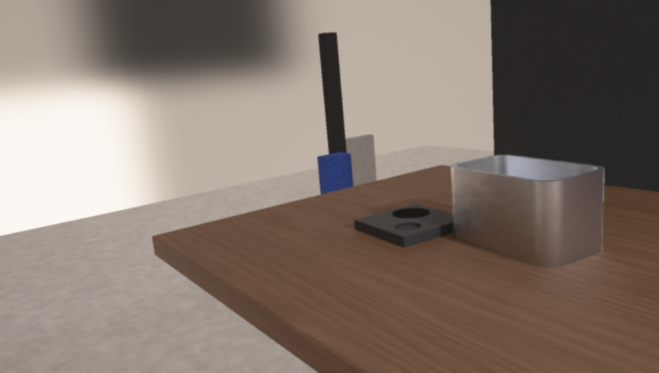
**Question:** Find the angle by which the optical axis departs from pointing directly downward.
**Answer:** 78 deg

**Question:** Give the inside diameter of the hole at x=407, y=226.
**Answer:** 3.2 cm

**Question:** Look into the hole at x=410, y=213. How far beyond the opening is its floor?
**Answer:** 1.2 cm

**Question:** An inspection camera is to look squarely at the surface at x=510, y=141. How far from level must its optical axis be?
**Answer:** 0 deg

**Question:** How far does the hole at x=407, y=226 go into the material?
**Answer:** 0.3 cm

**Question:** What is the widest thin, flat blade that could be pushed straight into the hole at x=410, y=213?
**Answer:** 5.1 cm

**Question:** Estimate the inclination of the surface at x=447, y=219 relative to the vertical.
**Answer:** 89 deg

